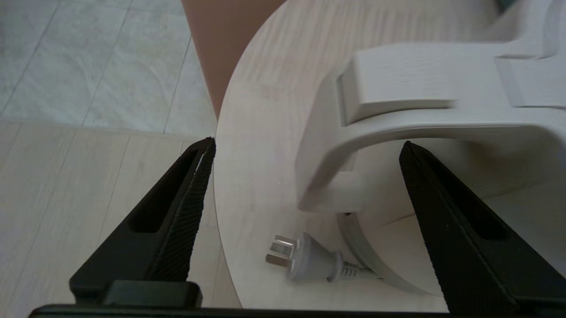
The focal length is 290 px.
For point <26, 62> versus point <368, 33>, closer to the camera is point <368, 33>.
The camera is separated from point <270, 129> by 28 cm.
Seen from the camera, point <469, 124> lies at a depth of 8 cm.
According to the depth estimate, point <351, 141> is 8 cm from the camera.
